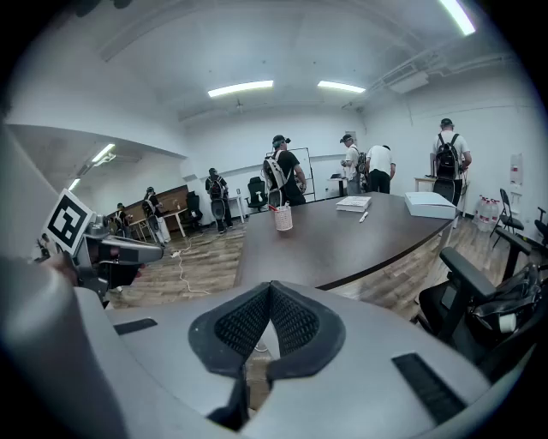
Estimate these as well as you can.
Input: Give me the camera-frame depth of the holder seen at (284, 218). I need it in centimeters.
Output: 59 cm
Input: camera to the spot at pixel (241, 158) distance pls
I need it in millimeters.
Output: 3419 mm
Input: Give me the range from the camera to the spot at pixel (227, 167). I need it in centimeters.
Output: 344 cm
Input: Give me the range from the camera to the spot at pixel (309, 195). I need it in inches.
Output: 148 in
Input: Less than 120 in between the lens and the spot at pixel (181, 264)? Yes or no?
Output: yes
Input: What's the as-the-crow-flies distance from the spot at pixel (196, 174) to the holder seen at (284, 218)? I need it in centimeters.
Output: 378 cm
